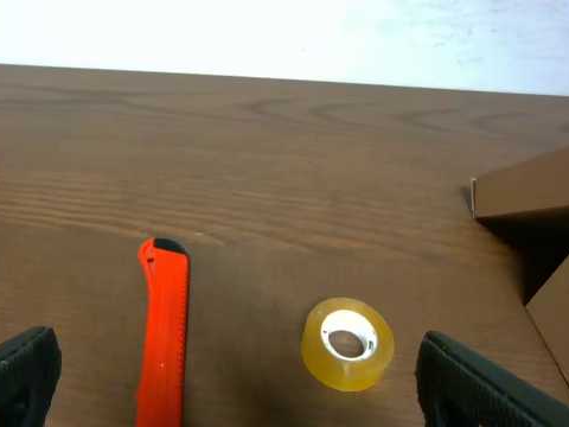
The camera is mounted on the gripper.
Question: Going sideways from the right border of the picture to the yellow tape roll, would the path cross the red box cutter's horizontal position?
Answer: no

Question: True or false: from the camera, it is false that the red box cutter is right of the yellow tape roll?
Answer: true

